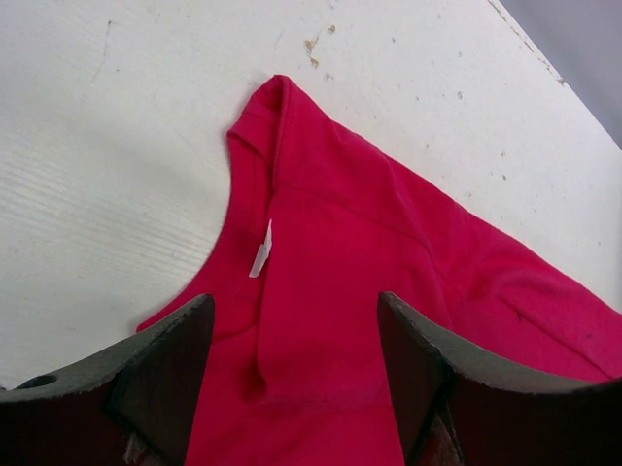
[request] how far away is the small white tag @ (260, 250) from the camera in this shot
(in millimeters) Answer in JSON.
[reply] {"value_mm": 256}
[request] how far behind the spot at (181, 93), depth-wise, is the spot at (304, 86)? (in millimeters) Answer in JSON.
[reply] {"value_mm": 51}
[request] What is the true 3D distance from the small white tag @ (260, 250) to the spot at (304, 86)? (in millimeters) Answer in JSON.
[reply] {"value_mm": 133}
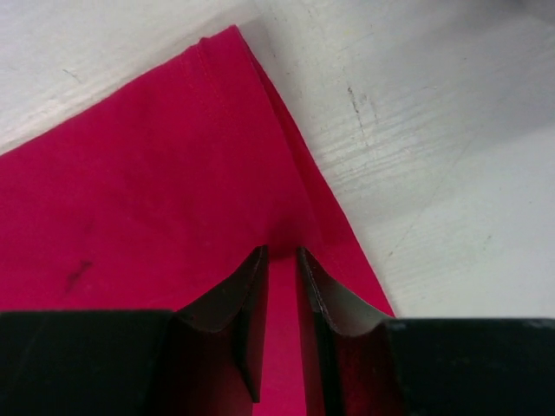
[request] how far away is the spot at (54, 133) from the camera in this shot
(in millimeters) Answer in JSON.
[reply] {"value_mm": 134}
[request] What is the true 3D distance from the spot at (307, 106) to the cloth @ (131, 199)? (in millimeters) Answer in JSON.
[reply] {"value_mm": 85}
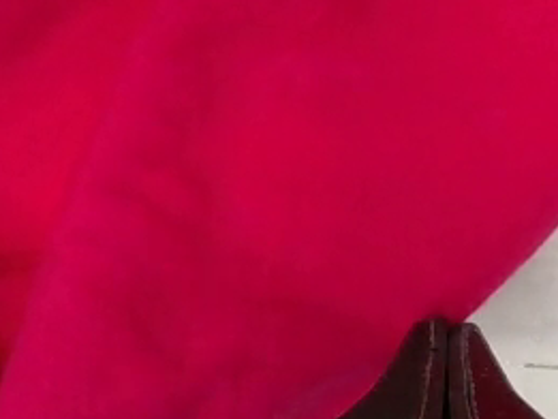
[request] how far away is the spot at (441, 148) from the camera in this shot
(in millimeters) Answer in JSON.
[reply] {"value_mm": 159}
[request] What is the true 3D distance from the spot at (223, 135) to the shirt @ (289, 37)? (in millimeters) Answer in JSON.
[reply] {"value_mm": 23}
